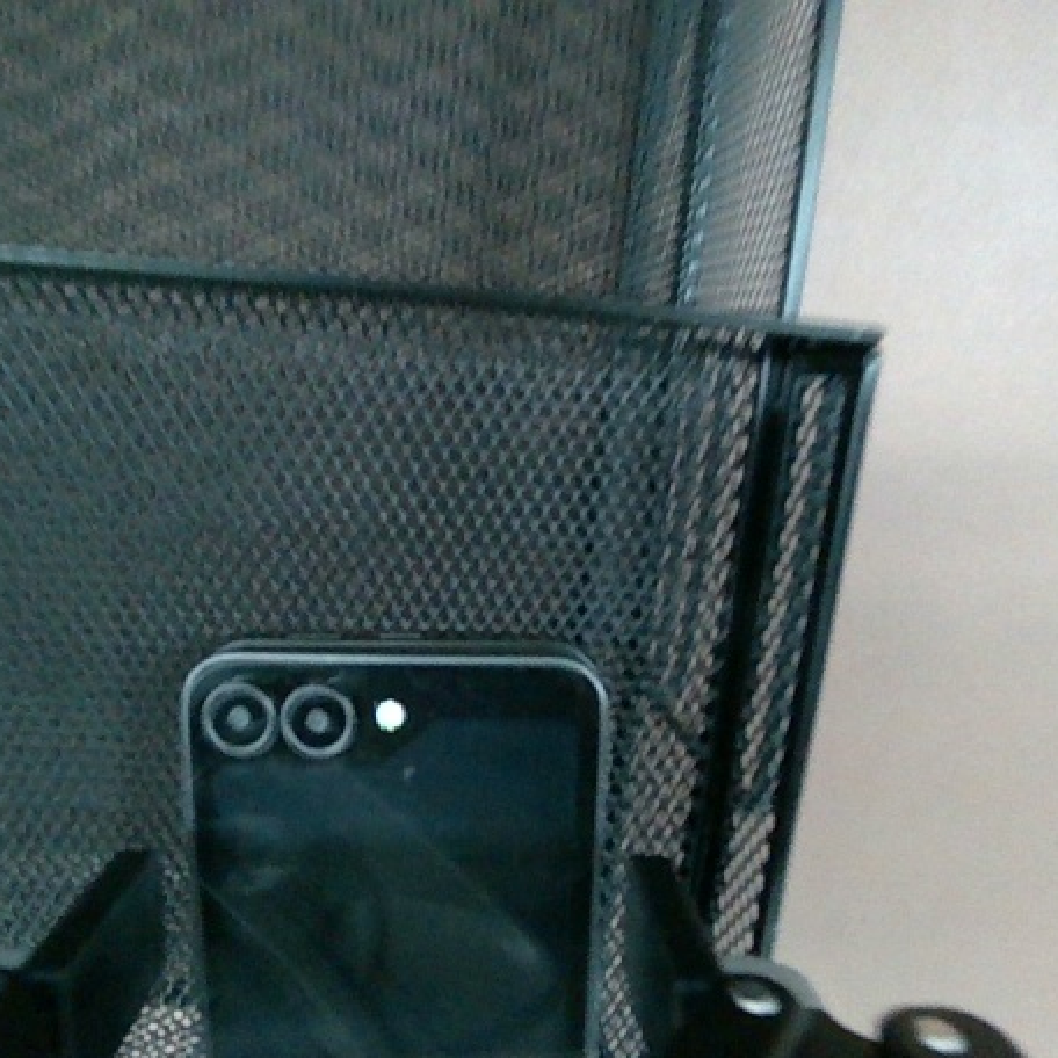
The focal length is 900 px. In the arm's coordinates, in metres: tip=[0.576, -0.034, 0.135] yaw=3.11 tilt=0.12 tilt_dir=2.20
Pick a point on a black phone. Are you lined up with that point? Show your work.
Black phone: pixel (395, 810)
Where the gripper would land: (401, 887)
Gap right in the image ≈ -0.002 m
Gap up in the image ≈ 0.018 m
Image right, in the arm's axes = (cos(yaw), sin(yaw)) = (cos(3.11), sin(3.11)) = (-1.000, 0.032)
Image up, in the arm's axes = (-sin(yaw), cos(yaw)) = (-0.032, -1.000)
Move = gap right * image right + gap up * image up = -0.002 * (-1.000, 0.032) + 0.018 * (-0.032, -1.000) = (0.001, -0.018) m
Goal = tip + move = (0.576, -0.034) + (0.001, -0.018) = (0.577, -0.052) m
Distance to move = sqrt(0.001^2 + (-0.018)^2) = 0.018 m
Lined up (within 0.02 m)? 0.018 < 0.02, so yes
